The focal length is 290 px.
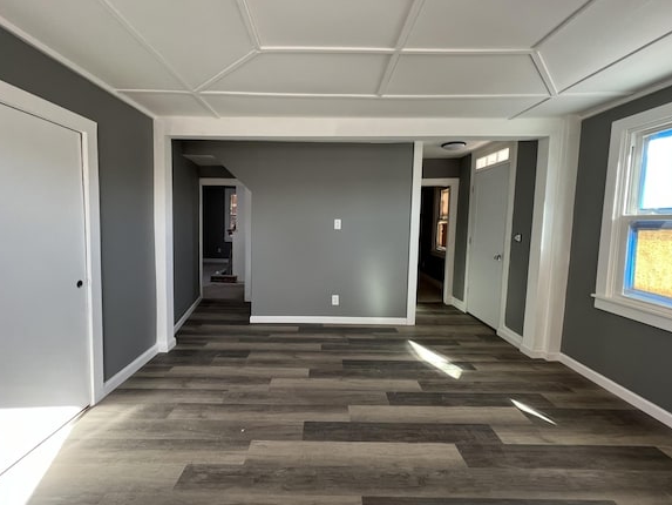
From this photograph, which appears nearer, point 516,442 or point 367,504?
point 367,504

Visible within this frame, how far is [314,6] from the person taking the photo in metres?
1.28

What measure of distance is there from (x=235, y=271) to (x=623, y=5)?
620 cm

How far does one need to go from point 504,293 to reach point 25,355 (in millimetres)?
4287

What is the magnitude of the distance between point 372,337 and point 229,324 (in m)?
1.84

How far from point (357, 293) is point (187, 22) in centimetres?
309

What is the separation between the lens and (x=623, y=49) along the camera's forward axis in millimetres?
1620

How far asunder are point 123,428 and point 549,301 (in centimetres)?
377

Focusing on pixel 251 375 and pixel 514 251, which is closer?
pixel 251 375

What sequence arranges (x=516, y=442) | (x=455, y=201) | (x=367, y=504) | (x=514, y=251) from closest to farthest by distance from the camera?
(x=367, y=504) → (x=516, y=442) → (x=514, y=251) → (x=455, y=201)

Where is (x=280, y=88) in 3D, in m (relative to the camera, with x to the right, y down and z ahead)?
(-0.41, -1.22, 2.07)

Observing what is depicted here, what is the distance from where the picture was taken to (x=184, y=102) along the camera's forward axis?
235cm

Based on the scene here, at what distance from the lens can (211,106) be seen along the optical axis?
2400mm

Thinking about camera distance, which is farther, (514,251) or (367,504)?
(514,251)

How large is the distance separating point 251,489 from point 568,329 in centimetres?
308

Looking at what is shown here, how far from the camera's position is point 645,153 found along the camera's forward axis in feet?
7.55

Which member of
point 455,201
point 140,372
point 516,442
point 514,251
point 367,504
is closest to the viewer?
point 367,504

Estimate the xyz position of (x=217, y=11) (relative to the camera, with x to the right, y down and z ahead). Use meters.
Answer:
(-0.56, -1.15, 1.29)

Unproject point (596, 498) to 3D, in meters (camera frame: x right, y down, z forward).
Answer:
(1.30, 1.22, 1.54)

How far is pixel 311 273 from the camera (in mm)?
3692

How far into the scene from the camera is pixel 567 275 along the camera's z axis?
2.94 meters

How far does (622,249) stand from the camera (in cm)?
244

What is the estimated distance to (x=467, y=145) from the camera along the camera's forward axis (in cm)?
389
